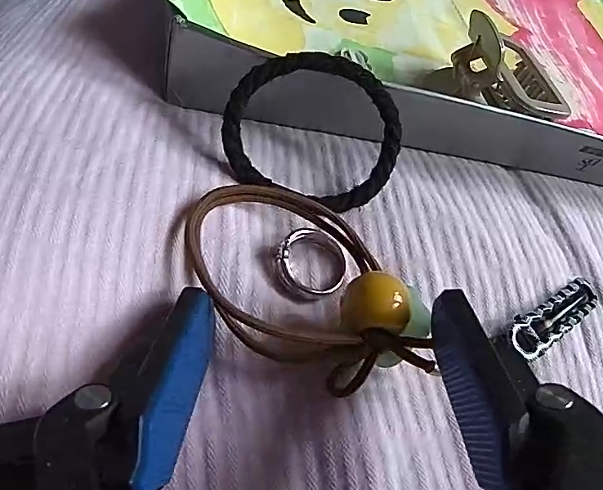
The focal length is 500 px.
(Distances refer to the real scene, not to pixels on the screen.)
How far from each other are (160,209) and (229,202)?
0.022m

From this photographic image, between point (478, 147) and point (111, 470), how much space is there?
6.80 inches

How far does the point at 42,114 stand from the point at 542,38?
31.8 centimetres

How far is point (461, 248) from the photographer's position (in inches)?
6.34

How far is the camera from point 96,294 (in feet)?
0.362

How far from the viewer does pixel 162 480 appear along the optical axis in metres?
0.078

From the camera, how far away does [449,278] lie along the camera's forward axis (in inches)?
6.08

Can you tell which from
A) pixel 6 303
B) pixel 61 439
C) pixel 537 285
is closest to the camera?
pixel 61 439

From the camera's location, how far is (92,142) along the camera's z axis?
0.140m

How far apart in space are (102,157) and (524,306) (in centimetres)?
14.0

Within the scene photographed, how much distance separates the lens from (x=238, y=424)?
0.107 meters

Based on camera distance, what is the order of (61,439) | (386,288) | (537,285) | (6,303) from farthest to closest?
1. (537,285)
2. (386,288)
3. (6,303)
4. (61,439)

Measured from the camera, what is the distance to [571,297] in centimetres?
15.8

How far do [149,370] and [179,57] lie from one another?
0.116m

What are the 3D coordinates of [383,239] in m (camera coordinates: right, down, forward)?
(0.026, -0.002, 0.158)

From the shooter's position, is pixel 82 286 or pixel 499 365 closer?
pixel 499 365

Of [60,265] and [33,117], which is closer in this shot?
[60,265]

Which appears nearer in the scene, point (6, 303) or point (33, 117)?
point (6, 303)

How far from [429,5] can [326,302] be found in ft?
0.759

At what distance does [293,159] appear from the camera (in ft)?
0.560

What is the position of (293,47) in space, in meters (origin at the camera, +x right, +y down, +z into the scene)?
(-0.004, -0.089, 0.216)

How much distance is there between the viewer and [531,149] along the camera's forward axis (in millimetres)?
190

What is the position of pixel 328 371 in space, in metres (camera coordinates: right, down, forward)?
(0.007, 0.032, 0.123)
